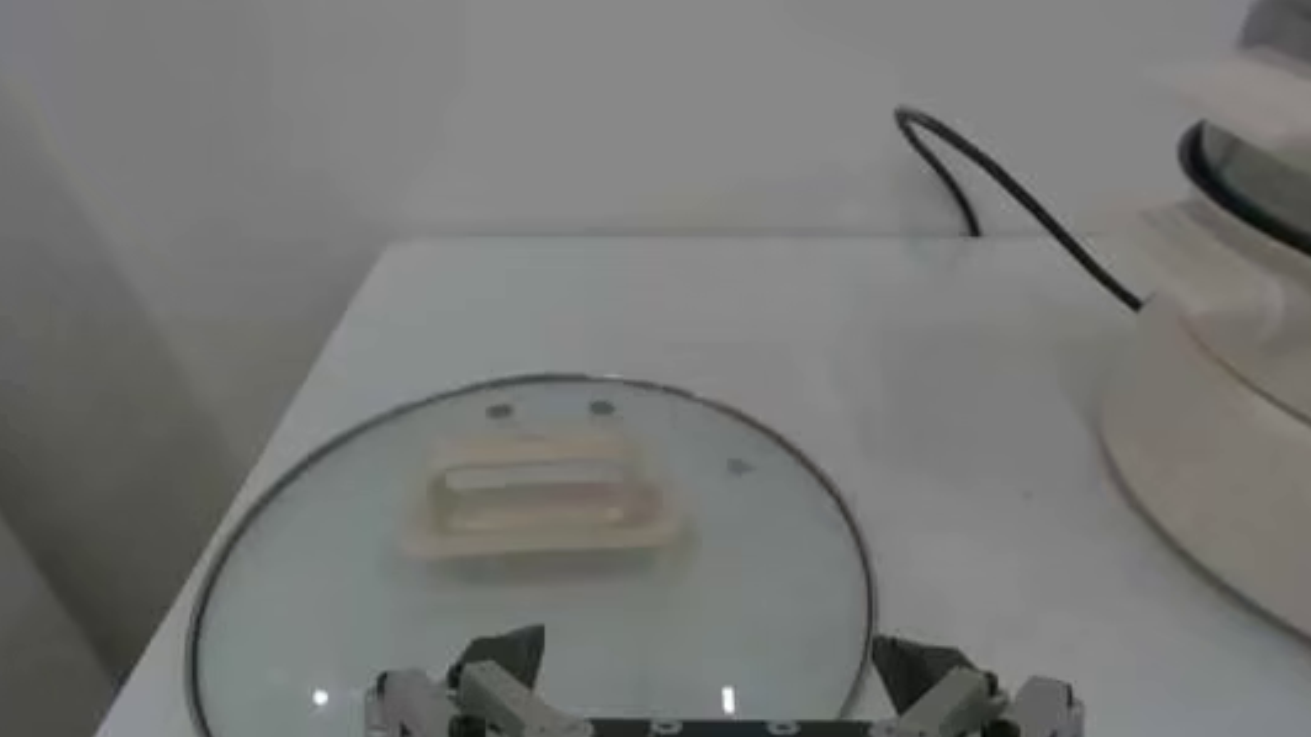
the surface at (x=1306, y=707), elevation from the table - 0.0 inches
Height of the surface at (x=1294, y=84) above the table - 7.7 inches
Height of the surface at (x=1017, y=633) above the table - 0.0 inches
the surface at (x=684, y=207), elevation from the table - 0.8 inches
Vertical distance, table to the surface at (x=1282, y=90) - 7.7 inches
